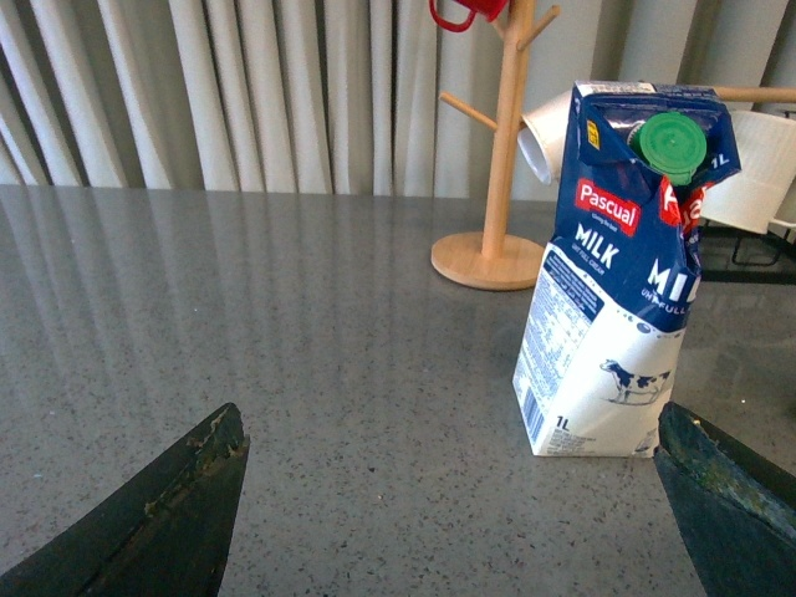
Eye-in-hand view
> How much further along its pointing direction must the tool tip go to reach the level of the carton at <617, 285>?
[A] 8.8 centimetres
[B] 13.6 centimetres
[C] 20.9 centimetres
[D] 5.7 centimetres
[B]
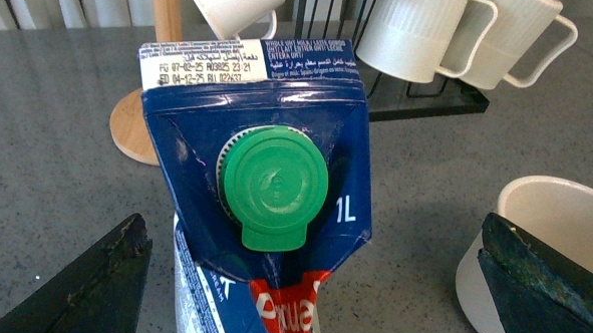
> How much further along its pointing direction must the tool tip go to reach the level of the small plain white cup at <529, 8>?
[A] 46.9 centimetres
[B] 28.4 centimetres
[B]
